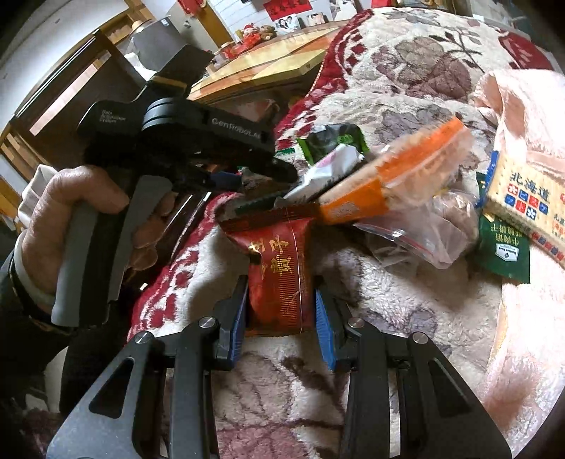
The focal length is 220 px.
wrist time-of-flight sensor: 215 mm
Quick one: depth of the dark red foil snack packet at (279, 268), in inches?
3.9 inches from the camera.
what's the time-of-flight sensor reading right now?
215 mm
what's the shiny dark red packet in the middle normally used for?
holding a snack or other food
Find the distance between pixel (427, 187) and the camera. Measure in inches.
It's roughly 2.4 inches from the lens.
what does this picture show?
a gripper's black fingers reach toward a dark red packet on a floral cover, with other colourful packets behind it and a person holding a black device on the left.
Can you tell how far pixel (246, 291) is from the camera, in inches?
The camera is 4.0 inches from pixel (246, 291).
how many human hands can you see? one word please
one
